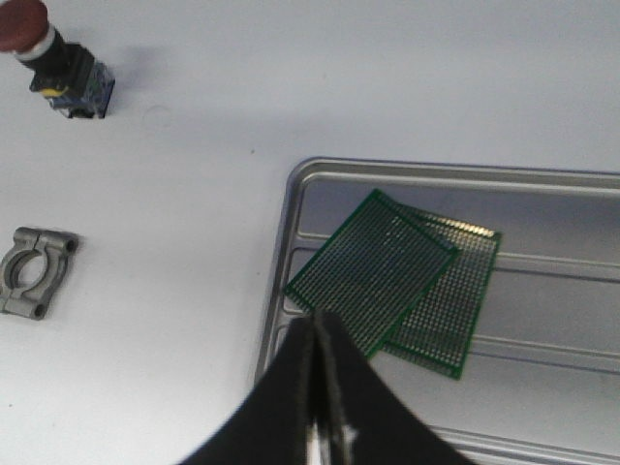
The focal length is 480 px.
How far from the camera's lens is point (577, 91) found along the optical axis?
0.284 m

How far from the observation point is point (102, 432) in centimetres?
25.8

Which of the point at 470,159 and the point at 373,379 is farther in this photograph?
the point at 470,159

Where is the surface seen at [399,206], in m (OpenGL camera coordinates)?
(0.053, 0.008, -0.273)

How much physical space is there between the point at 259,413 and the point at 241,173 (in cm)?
23.8

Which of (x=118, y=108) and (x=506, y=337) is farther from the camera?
(x=118, y=108)

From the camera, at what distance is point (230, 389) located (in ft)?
0.838

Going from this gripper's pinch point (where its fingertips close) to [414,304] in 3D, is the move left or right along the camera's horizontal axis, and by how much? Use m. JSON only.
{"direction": "right", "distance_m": 0.053}

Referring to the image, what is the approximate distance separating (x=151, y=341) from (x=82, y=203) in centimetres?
10.7

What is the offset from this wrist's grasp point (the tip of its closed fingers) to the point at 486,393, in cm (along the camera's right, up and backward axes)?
(8.4, -5.1, -11.6)

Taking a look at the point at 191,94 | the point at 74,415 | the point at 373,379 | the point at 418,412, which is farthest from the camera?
the point at 191,94

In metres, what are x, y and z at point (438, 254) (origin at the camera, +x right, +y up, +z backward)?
(0.071, -0.018, -0.258)

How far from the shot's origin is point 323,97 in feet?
1.027

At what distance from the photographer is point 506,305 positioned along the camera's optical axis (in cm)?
24.5

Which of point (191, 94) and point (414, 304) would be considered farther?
point (191, 94)

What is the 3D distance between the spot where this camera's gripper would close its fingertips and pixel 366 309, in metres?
0.142

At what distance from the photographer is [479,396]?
232 millimetres

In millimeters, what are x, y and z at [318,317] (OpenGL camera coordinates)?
(3, -23, -113)

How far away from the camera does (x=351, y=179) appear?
28.5 centimetres

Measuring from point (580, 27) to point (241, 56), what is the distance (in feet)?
0.718

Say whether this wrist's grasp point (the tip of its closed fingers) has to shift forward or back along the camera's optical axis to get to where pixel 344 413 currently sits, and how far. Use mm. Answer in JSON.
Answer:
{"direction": "back", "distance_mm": 43}

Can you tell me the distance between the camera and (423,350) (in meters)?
0.243

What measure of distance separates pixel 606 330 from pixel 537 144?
107 millimetres

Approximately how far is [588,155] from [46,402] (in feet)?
1.089

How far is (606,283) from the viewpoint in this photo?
0.791 feet

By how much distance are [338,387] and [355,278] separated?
0.599ft

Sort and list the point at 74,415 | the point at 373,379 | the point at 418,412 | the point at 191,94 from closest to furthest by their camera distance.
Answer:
the point at 373,379 < the point at 418,412 < the point at 74,415 < the point at 191,94
